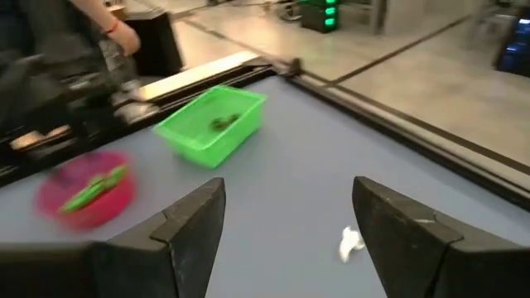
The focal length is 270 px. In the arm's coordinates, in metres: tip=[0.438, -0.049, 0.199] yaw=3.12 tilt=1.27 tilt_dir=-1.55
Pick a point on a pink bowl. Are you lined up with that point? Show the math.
Pink bowl: at (58, 189)
Where the gripper would land if lowered vertically: below the image
Gap right in the image ~ -0.325 m
Gap up in the image ~ 0.182 m
Image right, in the arm's axes = (cos(yaw), sin(yaw)) = (cos(3.12), sin(3.12)) = (-1.000, 0.022)
Image up, in the arm's axes = (-sin(yaw), cos(yaw)) = (-0.022, -1.000)
Move = gap right * image right + gap up * image up = -0.325 * (-1.000, 0.022) + 0.182 * (-0.022, -1.000) = (0.321, -0.189) m
Goal = tip + move = (0.438, -0.049) + (0.321, -0.189) = (0.759, -0.238) m
Distance to move = sqrt(0.321**2 + (-0.189)**2) = 0.373 m
Lined up (within 0.02 m)? 0.373 >= 0.02, so no
